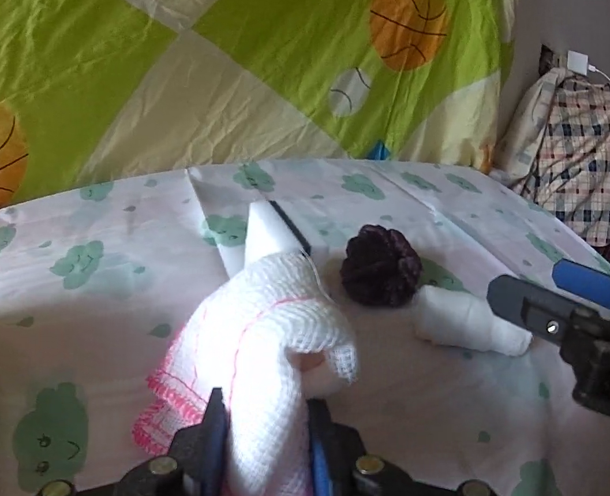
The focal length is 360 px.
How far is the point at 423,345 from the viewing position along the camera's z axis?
0.656 ft

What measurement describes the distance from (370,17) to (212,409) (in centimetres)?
47.0

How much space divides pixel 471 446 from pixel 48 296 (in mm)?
281

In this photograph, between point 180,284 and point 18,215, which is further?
point 18,215

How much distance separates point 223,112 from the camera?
390mm

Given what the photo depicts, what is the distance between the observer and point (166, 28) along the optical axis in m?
0.289

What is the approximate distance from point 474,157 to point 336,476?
23.50 inches

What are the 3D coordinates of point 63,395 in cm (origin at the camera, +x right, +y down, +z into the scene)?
(-12.3, 7.2, 13.8)

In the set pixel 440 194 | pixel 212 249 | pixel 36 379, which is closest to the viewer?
pixel 36 379

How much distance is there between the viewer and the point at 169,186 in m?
0.354

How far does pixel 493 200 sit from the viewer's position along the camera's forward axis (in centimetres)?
44.4

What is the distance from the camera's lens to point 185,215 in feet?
0.999

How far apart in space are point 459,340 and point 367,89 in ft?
1.195

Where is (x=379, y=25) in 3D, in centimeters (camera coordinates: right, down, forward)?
(10.4, -29.6, 39.1)

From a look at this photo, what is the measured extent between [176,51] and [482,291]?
1.205 feet

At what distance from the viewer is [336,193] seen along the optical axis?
0.380 meters

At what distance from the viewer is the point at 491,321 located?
0.613 ft

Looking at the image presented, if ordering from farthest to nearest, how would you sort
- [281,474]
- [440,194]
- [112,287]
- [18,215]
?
1. [440,194]
2. [18,215]
3. [112,287]
4. [281,474]

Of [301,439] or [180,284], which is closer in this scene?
[301,439]

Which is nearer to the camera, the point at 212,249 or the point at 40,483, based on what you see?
the point at 40,483

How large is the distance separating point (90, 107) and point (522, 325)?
40.0 centimetres

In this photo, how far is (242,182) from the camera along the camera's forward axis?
378 mm

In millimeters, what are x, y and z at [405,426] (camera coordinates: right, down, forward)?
(51, 84, 151)
